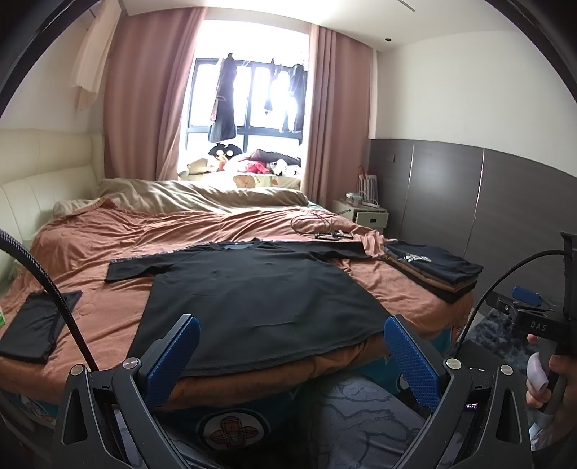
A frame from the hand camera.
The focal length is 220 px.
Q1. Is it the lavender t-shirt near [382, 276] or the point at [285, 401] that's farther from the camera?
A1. Lavender t-shirt not visible.

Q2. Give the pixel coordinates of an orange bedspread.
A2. [106, 257]

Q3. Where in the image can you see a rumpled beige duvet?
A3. [201, 194]

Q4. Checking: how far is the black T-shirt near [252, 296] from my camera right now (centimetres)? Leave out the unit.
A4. 53

